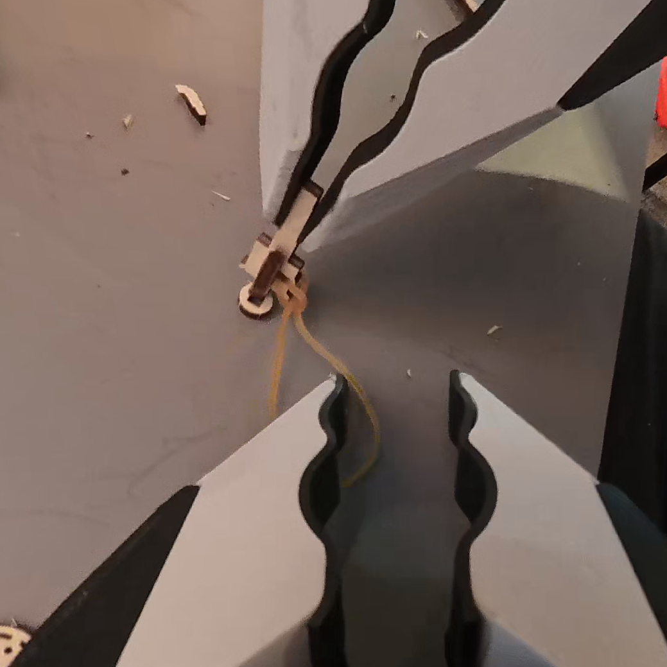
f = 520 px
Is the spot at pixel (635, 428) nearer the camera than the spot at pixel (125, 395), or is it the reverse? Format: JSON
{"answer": "spot at pixel (125, 395)"}
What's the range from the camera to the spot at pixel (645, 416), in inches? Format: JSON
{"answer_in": 7.9}
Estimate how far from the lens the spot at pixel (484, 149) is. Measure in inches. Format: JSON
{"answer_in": 4.3}
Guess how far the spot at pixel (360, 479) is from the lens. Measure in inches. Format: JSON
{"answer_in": 5.8}
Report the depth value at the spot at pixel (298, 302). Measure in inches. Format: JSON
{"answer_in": 6.1}
